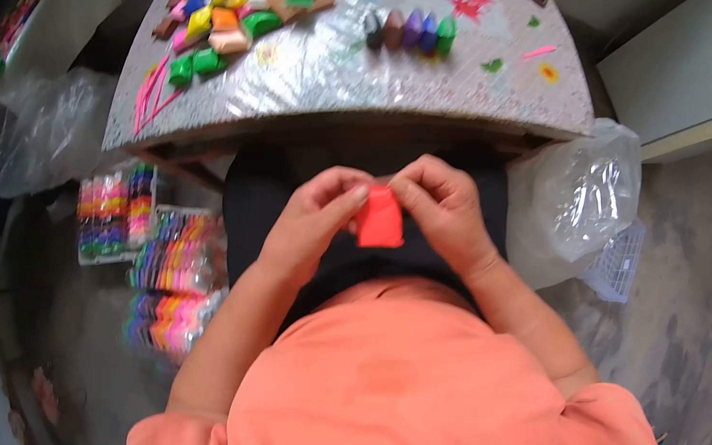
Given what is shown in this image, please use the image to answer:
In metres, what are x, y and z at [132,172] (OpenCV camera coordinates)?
(-0.835, -0.203, 0.856)

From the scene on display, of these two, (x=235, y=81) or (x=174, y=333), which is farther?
(x=174, y=333)

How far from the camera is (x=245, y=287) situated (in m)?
0.258

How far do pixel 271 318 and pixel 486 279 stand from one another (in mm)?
214

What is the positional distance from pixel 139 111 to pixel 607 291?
1.795 m

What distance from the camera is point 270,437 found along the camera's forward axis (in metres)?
0.147

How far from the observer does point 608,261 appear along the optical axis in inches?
42.32

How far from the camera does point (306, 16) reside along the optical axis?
41.1cm

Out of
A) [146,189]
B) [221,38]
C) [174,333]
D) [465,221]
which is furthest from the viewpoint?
[146,189]

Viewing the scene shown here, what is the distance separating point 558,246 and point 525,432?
59.3 centimetres

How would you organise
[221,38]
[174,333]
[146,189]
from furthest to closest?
[146,189] → [174,333] → [221,38]

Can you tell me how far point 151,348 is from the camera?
554 millimetres

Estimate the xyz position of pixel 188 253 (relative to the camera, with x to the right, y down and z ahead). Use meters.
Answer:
(-0.446, 0.072, 0.690)

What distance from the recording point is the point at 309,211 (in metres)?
0.274

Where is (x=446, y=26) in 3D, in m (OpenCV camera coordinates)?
(0.125, -0.297, 0.356)

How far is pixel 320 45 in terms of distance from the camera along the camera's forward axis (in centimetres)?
40.2

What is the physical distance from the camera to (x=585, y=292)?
3.476 feet

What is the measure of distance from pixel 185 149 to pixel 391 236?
54.5 cm

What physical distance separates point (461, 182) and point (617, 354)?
5.522 ft

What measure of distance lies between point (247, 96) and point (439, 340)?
406 millimetres

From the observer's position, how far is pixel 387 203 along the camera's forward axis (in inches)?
11.08
